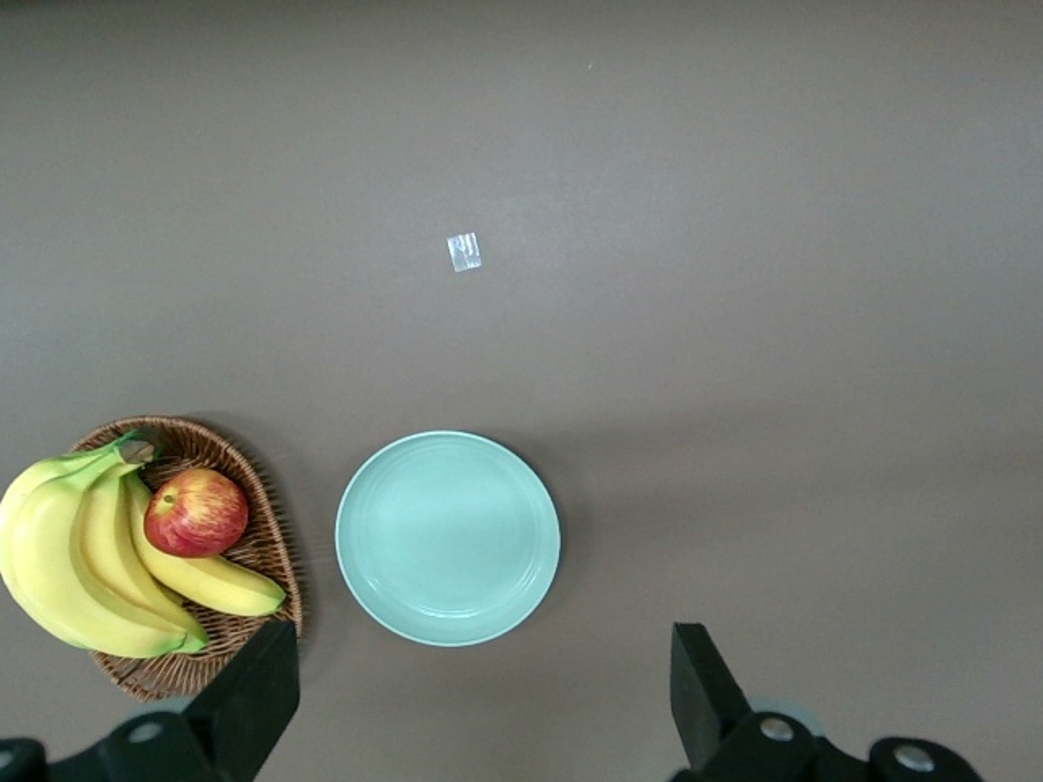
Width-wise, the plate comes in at 200 millimetres.
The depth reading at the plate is 577 millimetres.
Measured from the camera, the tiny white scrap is 547 millimetres away.
